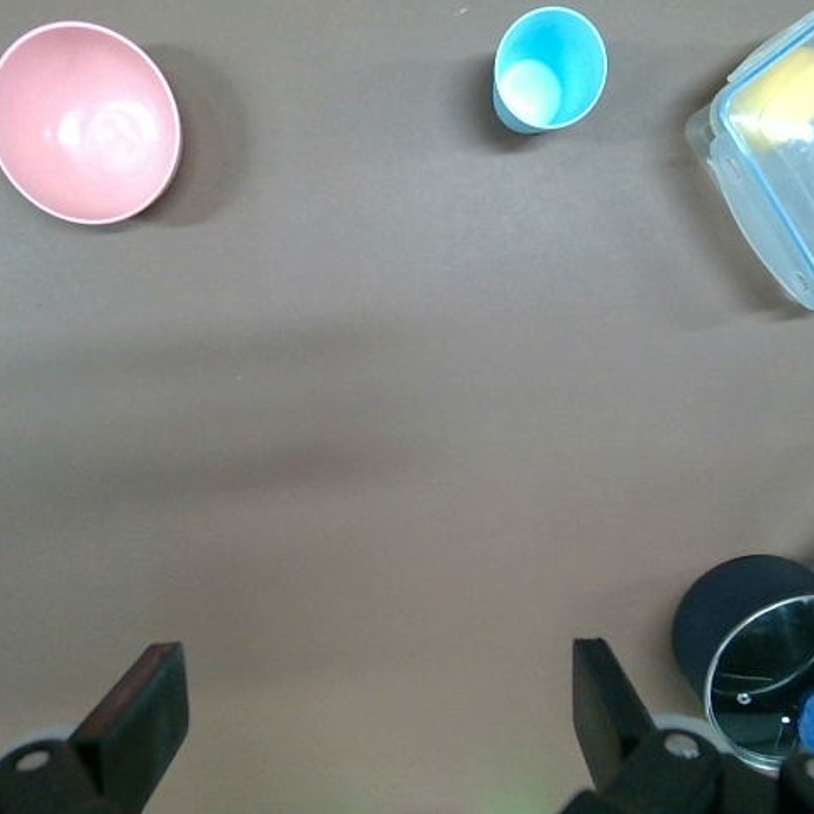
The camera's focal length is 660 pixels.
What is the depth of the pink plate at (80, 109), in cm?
49.9
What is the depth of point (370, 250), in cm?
55.1
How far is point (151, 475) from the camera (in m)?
0.59
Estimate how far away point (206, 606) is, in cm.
62.0
